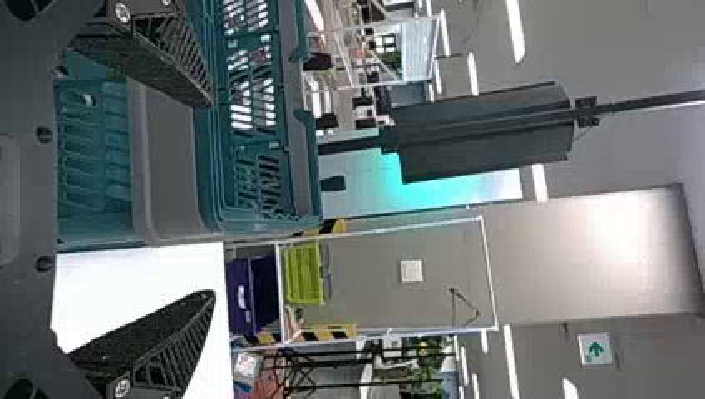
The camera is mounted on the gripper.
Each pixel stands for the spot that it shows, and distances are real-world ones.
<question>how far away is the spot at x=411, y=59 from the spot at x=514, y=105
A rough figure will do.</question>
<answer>Roughly 35 in.</answer>
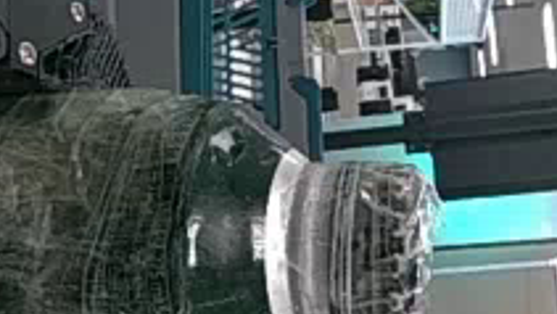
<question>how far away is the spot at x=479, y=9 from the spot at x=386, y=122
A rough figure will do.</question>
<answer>Roughly 22 in.</answer>
